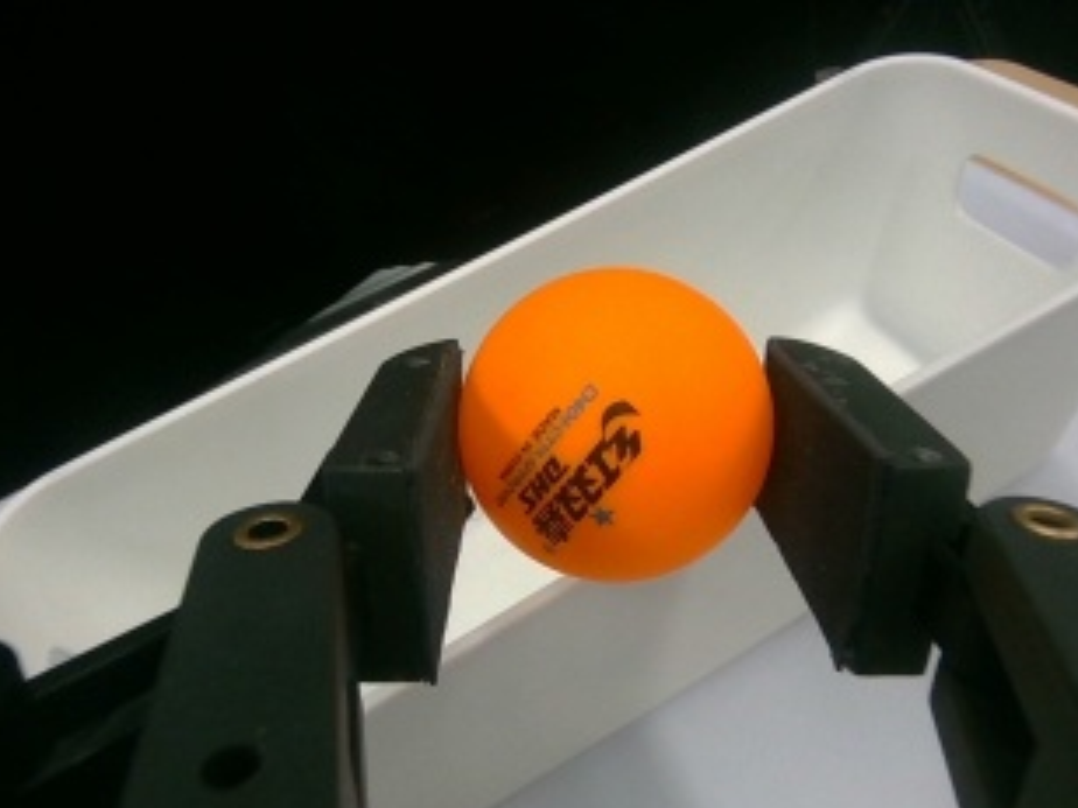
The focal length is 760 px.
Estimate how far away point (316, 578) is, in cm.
6.7
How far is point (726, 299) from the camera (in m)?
0.250
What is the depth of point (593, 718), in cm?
18.9
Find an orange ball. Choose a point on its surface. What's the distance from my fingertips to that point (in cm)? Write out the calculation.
Where the fingertips would meet: pixel (618, 463), depth: about 11.2 cm
Orange ball: pixel (614, 414), depth: about 8.9 cm
Forward = object depth - fingertip depth = 8.9 - 11.2 = -2.3 cm
Right of the fingertips: about -0.2 cm
Down from the fingertips: about -0.7 cm
Total distance = sqrt(forward^2 + right^2 + down^2) = sqrt((-2.3)^2 + (-0.2)^2 + (-0.7)^2) = 2.4 cm
